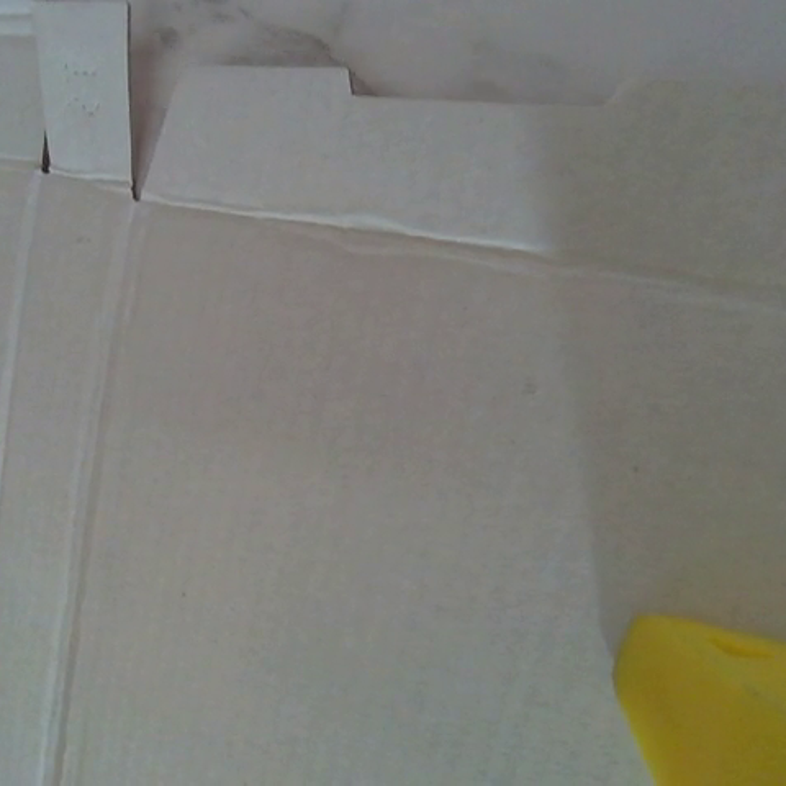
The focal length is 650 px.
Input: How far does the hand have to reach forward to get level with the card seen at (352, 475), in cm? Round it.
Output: 3 centimeters
